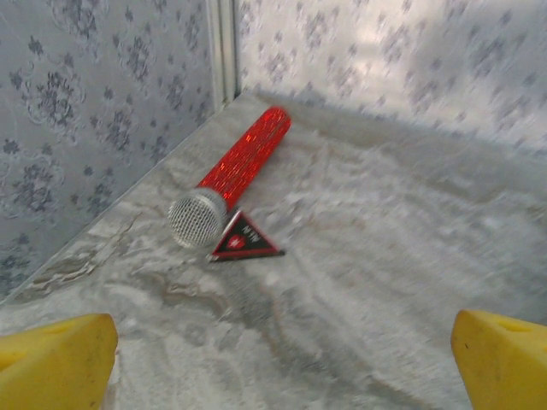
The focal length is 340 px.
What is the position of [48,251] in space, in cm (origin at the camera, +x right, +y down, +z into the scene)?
(-23.8, 4.8, 34.4)

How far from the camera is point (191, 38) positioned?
47.3cm

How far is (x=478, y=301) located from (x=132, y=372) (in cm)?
27.3

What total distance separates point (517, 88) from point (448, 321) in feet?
1.160

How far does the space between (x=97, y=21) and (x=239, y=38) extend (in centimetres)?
25.6

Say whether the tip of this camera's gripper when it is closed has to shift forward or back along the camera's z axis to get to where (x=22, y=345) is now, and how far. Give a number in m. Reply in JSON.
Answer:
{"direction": "back", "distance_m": 0.021}

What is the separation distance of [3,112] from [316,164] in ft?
1.000

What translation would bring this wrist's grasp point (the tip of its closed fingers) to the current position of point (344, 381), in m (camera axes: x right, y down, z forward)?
(0.044, 0.085, 0.134)

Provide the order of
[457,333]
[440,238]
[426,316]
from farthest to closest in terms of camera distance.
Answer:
[440,238]
[426,316]
[457,333]

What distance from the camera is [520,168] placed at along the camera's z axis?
42.1 cm

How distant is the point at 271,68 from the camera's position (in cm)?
55.0

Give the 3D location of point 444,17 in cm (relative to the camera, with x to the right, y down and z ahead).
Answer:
(21.2, -23.9, 42.1)

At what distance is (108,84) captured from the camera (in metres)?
0.360

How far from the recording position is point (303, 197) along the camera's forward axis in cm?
36.3

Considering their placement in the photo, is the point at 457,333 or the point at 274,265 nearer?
the point at 457,333

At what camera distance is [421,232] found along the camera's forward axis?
0.332 m

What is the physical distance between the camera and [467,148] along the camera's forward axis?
0.450 metres

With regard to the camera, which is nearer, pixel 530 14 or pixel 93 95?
pixel 93 95

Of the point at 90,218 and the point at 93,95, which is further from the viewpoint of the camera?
the point at 90,218

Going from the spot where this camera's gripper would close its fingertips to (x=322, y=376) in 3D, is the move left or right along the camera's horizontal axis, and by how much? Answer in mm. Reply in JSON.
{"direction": "right", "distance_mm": 30}

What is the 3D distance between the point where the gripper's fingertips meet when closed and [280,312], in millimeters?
177

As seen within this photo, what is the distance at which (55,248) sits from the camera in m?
0.352

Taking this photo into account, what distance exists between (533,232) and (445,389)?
209 millimetres

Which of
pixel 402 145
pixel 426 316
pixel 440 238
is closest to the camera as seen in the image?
pixel 426 316

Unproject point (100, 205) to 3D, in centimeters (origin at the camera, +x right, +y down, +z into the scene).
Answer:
(-21.1, 0.0, 39.7)

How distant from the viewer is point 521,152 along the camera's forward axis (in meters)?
0.448

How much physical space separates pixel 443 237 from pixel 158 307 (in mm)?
269
